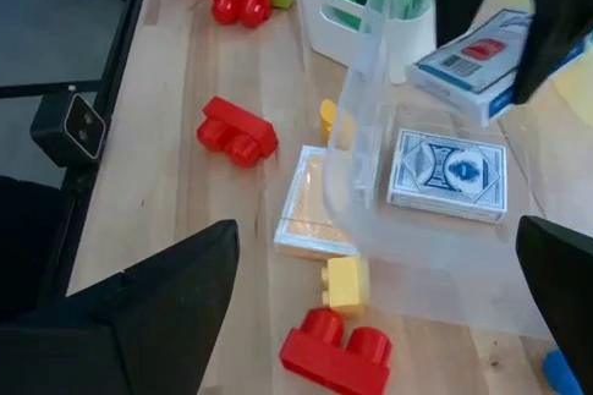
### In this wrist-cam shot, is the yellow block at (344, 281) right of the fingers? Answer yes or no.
no

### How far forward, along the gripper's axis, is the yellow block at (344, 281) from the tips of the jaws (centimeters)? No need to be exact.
Around 12 centimeters to go.

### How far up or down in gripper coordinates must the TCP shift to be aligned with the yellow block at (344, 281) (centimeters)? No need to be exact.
It's 10 centimeters down in the gripper's frame.

